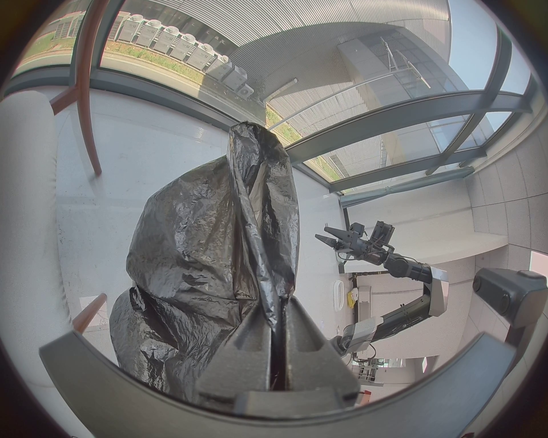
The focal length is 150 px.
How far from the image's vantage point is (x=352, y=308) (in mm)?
2931

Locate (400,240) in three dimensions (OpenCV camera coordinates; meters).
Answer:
(2.493, 0.414, 2.356)

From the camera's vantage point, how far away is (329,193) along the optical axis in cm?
247.0

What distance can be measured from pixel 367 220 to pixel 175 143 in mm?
3309

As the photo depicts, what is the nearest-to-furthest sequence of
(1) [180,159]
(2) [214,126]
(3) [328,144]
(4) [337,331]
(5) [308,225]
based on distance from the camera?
(1) [180,159] < (2) [214,126] < (3) [328,144] < (5) [308,225] < (4) [337,331]

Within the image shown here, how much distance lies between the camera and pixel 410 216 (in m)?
2.244

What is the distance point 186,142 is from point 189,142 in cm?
1.4

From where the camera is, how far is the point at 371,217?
8.984 ft

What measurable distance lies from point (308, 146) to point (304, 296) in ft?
4.345

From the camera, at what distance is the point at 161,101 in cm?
46.5

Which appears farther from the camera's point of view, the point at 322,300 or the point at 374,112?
the point at 322,300

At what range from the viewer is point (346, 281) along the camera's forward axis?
2634 millimetres

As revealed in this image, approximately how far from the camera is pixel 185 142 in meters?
0.601

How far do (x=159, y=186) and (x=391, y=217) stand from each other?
3.453 meters

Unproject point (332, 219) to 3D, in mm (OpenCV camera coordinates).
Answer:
(984, 13, 2372)

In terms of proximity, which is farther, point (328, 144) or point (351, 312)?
point (351, 312)

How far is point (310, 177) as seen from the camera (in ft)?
6.108

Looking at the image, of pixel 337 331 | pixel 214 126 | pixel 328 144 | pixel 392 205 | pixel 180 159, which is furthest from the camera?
pixel 392 205

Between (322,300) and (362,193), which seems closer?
(322,300)

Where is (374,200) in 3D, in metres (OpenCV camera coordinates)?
(2.070, -0.379, 2.701)

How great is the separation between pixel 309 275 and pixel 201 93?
1.633 meters

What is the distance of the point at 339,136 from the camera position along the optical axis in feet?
3.243

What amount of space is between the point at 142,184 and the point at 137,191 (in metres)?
0.035
